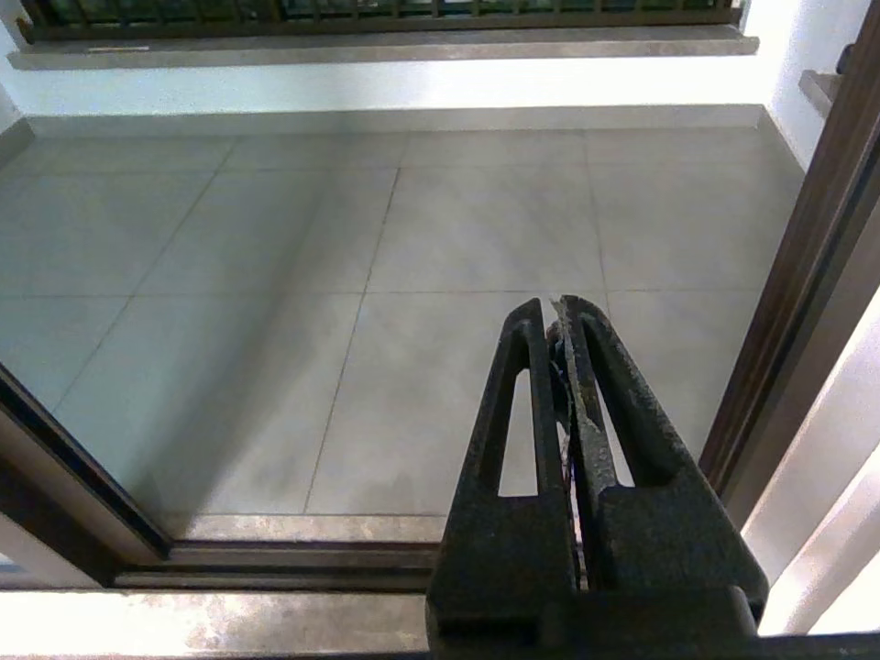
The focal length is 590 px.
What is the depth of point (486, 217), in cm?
167.4
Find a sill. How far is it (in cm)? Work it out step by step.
Position in the image: (706, 39)
Opposite edges: (8, 55), (757, 39)
Apparent span = √((757 − 8)² + (55 − 39)²) = 749 px
True span ≈ 241.5 cm
Depth = focal length × true span ÷ apparent span = 590 × 241.5 ÷ 749 = 190.2 cm
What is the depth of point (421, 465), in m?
1.160
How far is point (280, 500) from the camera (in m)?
1.120
